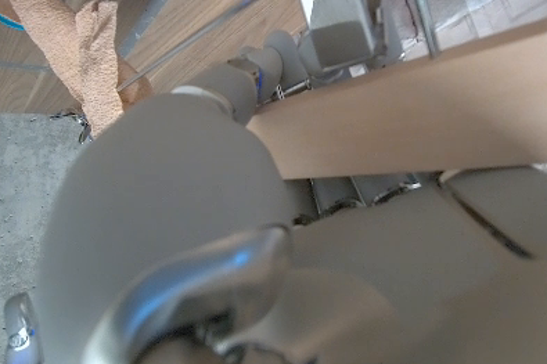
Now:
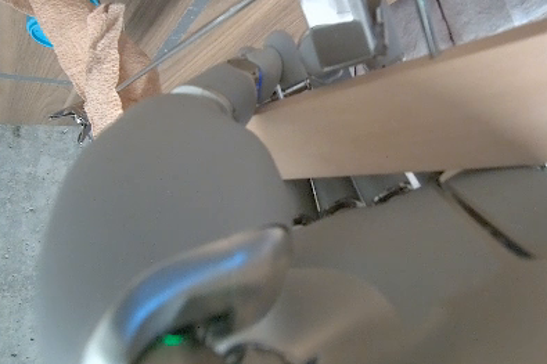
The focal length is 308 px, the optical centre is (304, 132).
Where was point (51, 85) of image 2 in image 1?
[17, 70]
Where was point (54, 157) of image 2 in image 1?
[22, 145]
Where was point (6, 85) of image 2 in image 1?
out of view
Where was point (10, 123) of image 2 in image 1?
out of view
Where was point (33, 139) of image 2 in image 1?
out of view
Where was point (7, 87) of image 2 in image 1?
out of view
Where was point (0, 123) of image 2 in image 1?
out of view
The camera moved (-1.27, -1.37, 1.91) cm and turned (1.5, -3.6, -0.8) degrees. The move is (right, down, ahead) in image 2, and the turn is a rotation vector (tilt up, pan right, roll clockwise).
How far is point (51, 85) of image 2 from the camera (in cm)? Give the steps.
In image 1: (17, 70)
Lens distortion: small
Corrected for the turn = (17, 70) rotated by (-1.5, 3.6, 0.8) degrees = (53, 78)
Disparity in y = 78 - 85 = -7 px, too small to triangulate
Depth by eye ≈ 52.3 cm
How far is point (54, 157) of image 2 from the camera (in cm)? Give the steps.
In image 1: (22, 145)
Lens distortion: small
Corrected for the turn = (22, 145) rotated by (-1.5, 3.6, 0.8) degrees = (55, 149)
Disparity in y = 149 - 157 = -8 px, too small to triangulate
Depth by eye ≈ 67.2 cm
